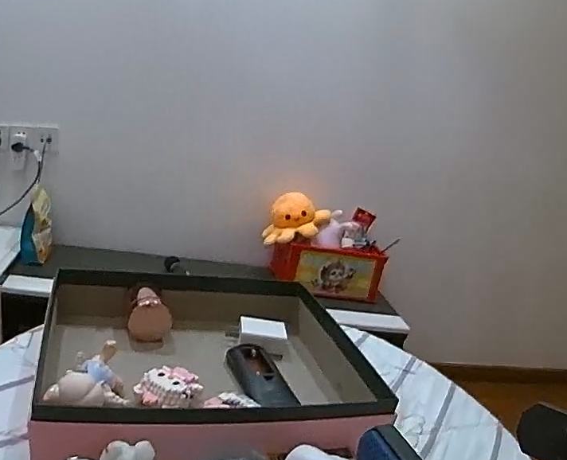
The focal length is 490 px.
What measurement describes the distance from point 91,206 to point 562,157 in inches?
73.65

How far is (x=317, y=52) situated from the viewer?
4.975 ft

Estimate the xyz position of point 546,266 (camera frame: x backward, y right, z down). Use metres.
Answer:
(-1.969, 1.196, 0.119)

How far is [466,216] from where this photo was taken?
1.801m

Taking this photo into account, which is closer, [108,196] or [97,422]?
[97,422]

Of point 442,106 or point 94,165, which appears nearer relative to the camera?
point 94,165

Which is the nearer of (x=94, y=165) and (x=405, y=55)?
(x=94, y=165)

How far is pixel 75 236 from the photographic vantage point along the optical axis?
1499 mm

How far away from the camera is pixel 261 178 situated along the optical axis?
1591mm

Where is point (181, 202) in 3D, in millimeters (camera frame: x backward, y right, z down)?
(-1552, -326, -90)

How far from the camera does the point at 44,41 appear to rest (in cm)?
130.9

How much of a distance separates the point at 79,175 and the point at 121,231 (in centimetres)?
23.2

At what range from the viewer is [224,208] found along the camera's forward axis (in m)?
1.589

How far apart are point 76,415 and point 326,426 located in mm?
183

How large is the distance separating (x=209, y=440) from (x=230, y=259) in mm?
1332

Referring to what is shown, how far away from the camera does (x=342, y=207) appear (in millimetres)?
1681

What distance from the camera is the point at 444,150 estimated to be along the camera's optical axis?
1709mm

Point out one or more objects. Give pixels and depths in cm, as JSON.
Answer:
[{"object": "pink box", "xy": [209, 436], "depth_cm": 31.5}]
